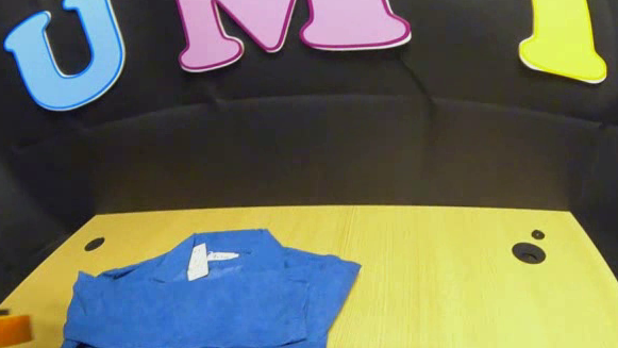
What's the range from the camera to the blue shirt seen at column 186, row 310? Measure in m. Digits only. 0.397
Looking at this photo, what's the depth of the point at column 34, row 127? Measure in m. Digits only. 0.644
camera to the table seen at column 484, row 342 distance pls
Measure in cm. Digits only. 30.1
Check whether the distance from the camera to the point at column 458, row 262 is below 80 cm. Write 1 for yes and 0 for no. 1
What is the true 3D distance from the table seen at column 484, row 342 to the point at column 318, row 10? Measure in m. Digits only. 0.530
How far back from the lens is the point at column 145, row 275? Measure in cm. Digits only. 51.6
